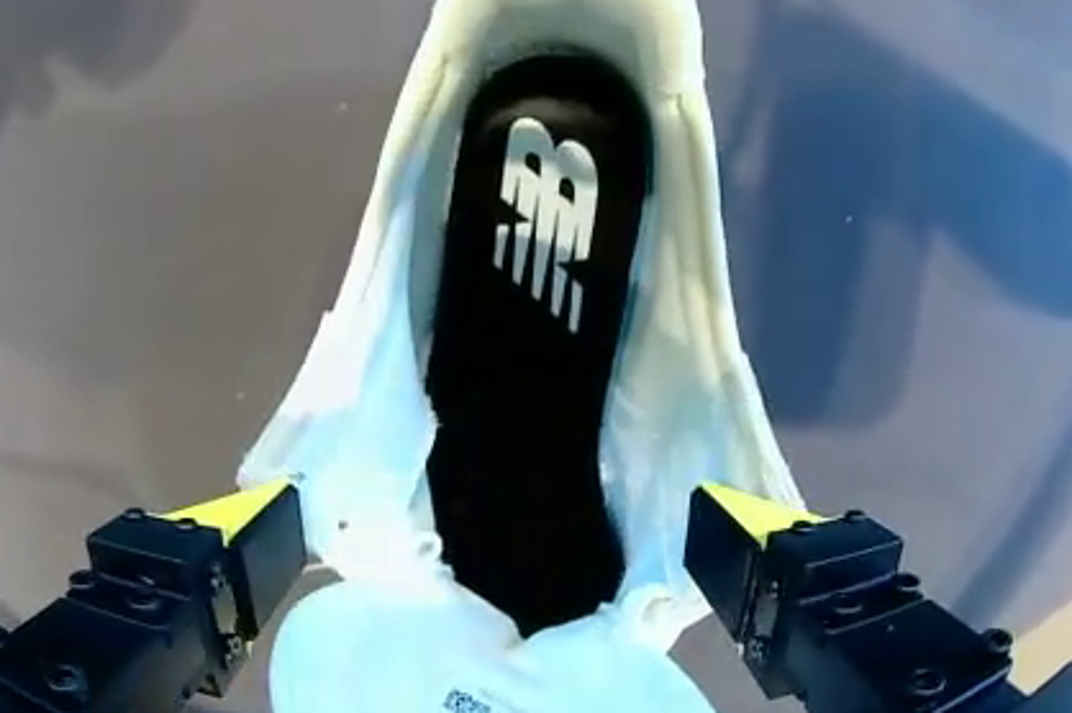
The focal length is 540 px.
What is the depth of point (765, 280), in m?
0.198
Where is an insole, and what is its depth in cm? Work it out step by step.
Location: (550, 183)
Opposite edges: (434, 336), (616, 349)
Size in the image = √((616 - 434)² + (349 - 336)²) = 182 px
Real size ≈ 5.4 cm
Depth = focal length · real size / size in the image = 540 · 5.4 / 182 = 16.0 cm
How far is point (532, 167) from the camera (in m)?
0.153
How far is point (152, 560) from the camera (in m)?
0.061
